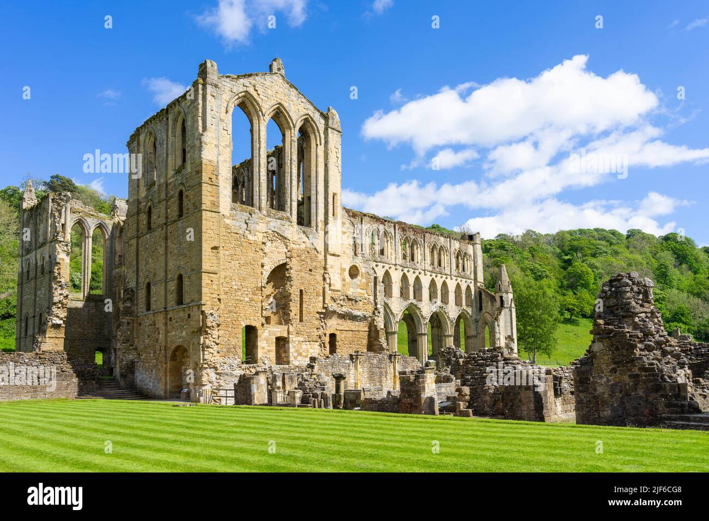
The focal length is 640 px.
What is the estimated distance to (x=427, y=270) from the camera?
52.5 m

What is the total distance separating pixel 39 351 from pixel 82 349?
10.8 meters

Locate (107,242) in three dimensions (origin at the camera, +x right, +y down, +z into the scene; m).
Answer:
(-16.93, -1.25, 43.62)

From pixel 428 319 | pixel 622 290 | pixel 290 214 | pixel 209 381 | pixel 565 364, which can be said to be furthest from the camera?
pixel 565 364

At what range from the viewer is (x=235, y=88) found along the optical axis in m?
30.8

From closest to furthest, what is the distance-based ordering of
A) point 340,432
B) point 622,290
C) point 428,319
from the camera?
1. point 340,432
2. point 622,290
3. point 428,319

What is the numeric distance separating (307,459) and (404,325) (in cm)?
6204

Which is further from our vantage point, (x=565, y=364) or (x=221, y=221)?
(x=565, y=364)

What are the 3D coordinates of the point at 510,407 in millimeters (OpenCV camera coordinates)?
(3841, 3613, 15664)

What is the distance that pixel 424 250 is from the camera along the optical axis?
5312 centimetres

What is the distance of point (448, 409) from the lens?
17.5 meters

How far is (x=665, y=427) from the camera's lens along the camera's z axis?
12156 mm

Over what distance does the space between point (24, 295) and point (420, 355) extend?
29.2m

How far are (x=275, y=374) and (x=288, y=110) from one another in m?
15.1

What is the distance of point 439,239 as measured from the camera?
55.1 metres

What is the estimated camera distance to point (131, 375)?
3198 centimetres

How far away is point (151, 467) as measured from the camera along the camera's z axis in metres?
8.20

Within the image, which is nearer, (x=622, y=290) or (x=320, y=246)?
(x=622, y=290)

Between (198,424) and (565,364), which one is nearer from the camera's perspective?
(198,424)

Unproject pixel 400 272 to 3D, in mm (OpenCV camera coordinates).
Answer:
(3610, 961, 49906)

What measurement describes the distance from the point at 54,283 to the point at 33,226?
10.9 meters

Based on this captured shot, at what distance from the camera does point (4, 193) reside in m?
66.3

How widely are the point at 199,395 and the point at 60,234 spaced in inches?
741
